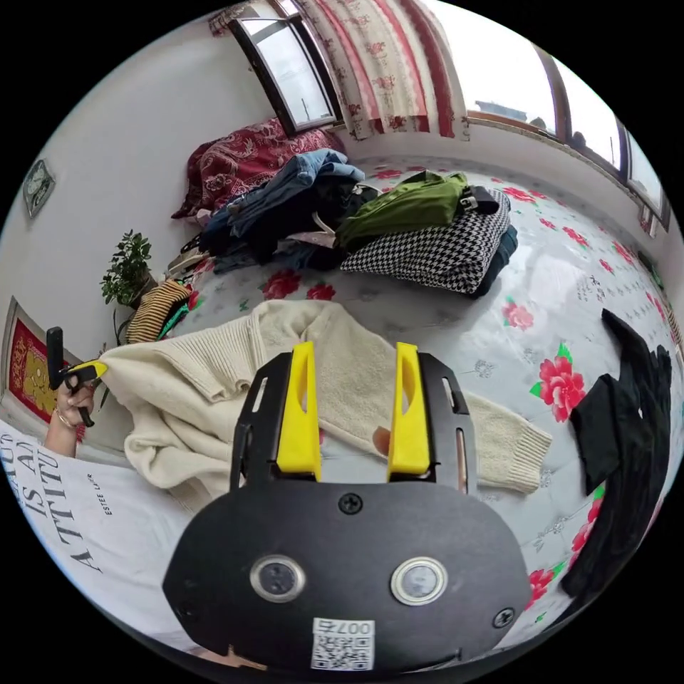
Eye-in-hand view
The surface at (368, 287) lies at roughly 48.6 cm from the camera.
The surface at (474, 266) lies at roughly 26.1 cm from the camera.
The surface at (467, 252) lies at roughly 25.0 cm from the camera.
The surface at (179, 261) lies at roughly 93.8 cm from the camera.
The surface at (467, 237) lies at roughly 24.7 cm from the camera.
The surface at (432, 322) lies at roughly 39.2 cm from the camera.
